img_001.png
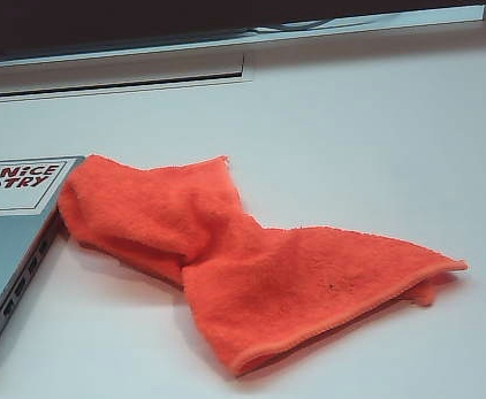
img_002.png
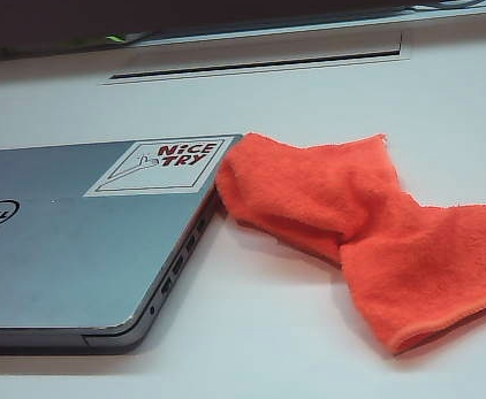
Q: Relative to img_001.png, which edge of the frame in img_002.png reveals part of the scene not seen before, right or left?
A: left
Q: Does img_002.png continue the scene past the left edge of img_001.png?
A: yes
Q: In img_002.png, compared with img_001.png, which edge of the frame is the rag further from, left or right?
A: left
